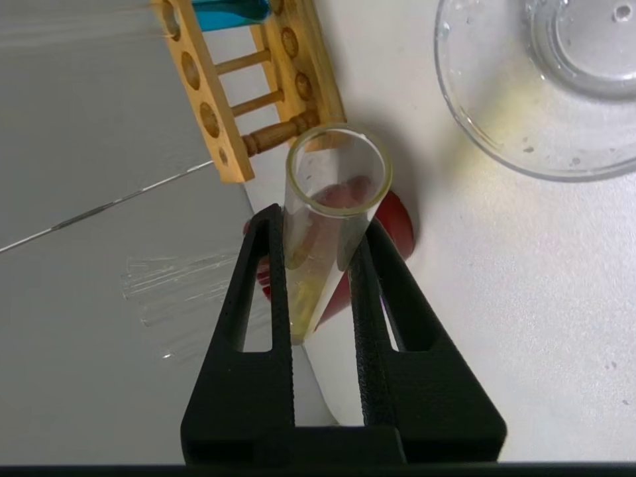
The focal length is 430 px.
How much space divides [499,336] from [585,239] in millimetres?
93

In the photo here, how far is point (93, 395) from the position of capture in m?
0.43

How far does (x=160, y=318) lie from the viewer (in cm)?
45.8

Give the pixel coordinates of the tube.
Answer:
[333,199]

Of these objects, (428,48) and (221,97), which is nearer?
(428,48)

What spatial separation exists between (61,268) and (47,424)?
16.2 cm

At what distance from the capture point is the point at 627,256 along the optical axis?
0.19 metres

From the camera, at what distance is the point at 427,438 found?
2.66 inches

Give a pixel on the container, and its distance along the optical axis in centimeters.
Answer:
[489,133], 17.5 centimeters

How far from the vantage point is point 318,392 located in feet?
1.96

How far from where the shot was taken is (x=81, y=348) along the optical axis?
417mm

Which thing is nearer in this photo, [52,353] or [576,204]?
[576,204]

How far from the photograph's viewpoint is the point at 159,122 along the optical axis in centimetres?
42.6

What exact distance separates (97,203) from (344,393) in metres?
0.36

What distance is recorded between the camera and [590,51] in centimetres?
16.3

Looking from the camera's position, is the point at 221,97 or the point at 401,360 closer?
the point at 401,360

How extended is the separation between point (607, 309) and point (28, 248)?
0.44 metres

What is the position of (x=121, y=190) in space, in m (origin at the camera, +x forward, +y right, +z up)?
(0.416, -0.199, 0.049)

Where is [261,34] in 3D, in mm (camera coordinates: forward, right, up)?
(297, -40, 144)
